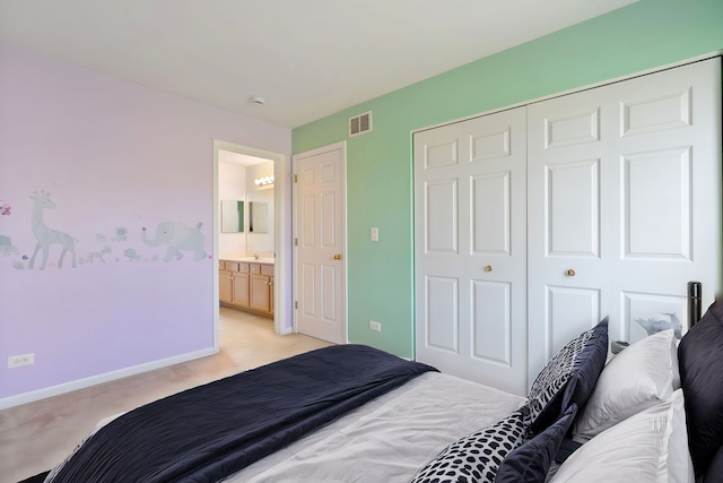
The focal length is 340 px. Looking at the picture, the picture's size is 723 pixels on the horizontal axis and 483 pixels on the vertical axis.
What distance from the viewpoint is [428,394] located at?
138 centimetres

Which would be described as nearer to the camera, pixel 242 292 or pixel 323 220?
pixel 323 220

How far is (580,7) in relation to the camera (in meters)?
2.07

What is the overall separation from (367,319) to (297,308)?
1.16m

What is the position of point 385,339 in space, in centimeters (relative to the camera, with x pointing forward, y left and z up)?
(333, -24, -96)

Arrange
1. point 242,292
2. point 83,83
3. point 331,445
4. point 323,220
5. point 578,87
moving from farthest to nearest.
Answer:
point 242,292, point 323,220, point 83,83, point 578,87, point 331,445

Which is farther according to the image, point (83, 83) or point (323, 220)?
point (323, 220)

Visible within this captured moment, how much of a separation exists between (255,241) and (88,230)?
3476 millimetres

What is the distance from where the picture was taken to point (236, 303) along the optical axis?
211 inches

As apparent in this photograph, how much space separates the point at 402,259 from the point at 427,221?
44 centimetres

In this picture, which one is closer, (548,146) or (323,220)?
(548,146)

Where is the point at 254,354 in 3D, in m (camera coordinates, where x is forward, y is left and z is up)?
(3.47, 1.08, -1.15)

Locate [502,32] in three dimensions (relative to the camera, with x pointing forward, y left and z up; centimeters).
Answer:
(232, -95, 142)

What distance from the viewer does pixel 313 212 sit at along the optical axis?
405cm

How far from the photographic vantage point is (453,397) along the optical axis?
135cm

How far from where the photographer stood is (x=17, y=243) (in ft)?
8.11

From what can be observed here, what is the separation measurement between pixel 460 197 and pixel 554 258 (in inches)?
32.6

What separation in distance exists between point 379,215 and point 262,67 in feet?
5.33

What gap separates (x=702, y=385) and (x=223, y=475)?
1.22 m

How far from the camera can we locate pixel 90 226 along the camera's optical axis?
2793 millimetres

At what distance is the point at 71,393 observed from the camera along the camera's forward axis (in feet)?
8.71

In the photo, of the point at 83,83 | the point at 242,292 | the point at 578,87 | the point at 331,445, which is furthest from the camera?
the point at 242,292

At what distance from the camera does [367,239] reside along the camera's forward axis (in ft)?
11.4
